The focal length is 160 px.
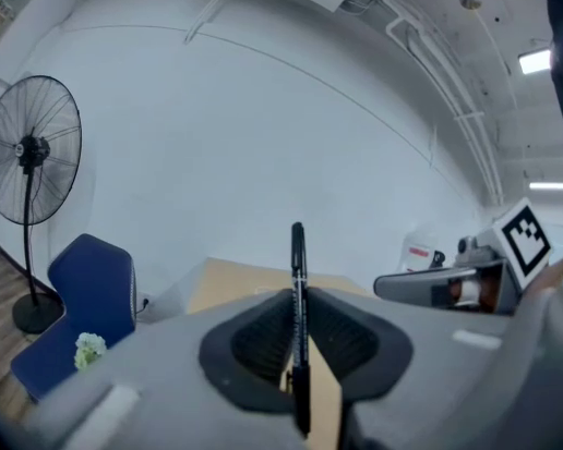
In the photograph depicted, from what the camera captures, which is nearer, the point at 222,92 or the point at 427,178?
the point at 222,92

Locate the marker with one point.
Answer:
(297, 258)

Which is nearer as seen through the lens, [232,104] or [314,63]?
[232,104]

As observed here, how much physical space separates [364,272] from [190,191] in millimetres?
1436

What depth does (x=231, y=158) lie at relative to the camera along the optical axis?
0.880 metres

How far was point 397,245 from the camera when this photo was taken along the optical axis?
1396 millimetres

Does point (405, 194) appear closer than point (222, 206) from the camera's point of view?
No

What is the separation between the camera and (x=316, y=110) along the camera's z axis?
3.187 ft

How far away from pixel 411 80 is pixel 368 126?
1.343 m

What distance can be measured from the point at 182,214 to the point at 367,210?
1.287 m

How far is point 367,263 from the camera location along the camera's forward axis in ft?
4.245

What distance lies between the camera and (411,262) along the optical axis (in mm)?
1318

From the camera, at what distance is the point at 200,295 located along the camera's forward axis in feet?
1.839

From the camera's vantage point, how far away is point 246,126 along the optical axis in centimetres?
86.9

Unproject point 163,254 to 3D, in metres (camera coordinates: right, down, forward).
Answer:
(-0.682, 0.181, 0.850)

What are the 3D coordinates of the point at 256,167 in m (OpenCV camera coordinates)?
(-0.147, -0.339, 0.928)

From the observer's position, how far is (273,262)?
1046 mm

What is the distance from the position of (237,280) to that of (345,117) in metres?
1.317
